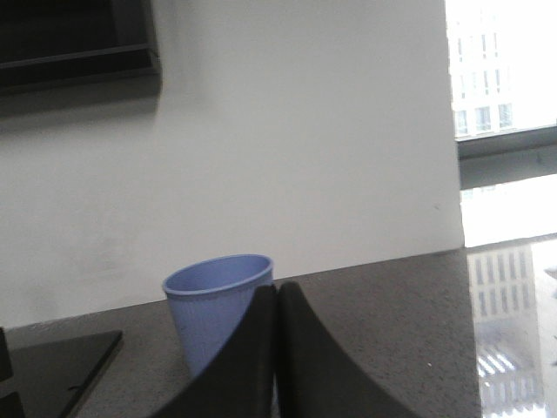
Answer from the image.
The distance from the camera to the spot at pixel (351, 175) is 607 millimetres.
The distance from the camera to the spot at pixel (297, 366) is 70 millimetres.
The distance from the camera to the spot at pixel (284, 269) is 618 millimetres.
